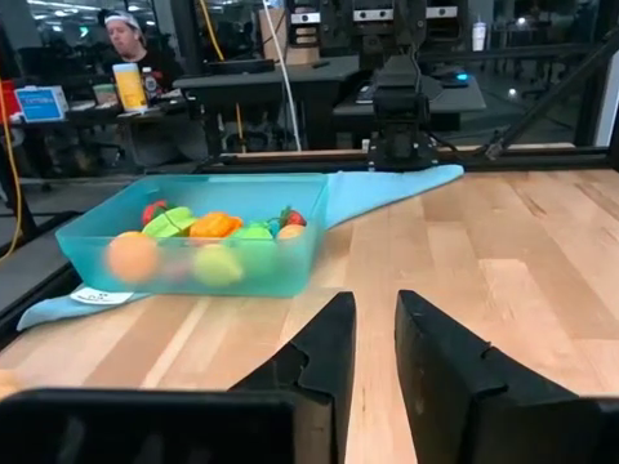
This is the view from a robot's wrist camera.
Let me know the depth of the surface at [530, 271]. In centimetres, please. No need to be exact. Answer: Its depth is about 41 centimetres.
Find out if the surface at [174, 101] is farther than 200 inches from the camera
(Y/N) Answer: N
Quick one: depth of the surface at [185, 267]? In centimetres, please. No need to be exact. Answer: 40 centimetres from the camera.
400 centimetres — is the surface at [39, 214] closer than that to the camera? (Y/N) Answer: Y
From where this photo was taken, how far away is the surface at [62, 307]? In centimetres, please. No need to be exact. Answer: It's 40 centimetres away.
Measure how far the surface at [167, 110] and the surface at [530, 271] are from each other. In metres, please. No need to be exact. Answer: Best guess: 1.89 metres.
